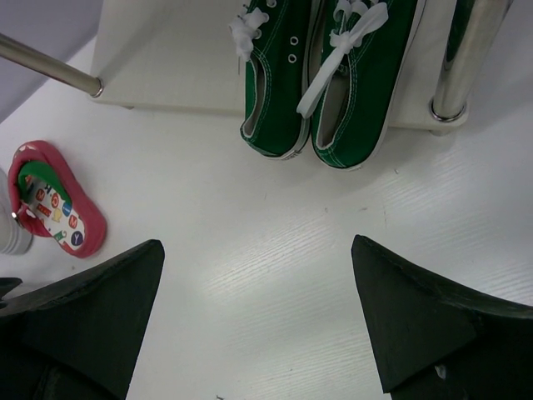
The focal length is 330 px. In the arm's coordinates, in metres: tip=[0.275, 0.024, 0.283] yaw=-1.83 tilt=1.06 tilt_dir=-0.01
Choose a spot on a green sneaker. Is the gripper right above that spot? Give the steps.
Green sneaker: pixel (354, 137)
Where the gripper would land: (354, 246)
Gap right in the picture ~ 0.024 m
Gap up in the picture ~ 0.093 m
Picture right, in the arm's axes = (cos(yaw), sin(yaw)) = (cos(-1.83), sin(-1.83)) = (-0.256, -0.967)
Picture up, in the arm's axes = (-sin(yaw), cos(yaw)) = (0.967, -0.256)
Move = gap right * picture right + gap up * picture up = 0.024 * (-0.256, -0.967) + 0.093 * (0.967, -0.256) = (0.084, -0.047) m
New position = tip + move = (0.275, 0.024) + (0.084, -0.047) = (0.359, -0.023) m
Length of the move = sqrt(0.084**2 + (-0.047)**2) = 0.096 m
Lined up (within 0.02 m)? 0.096 >= 0.02, so no
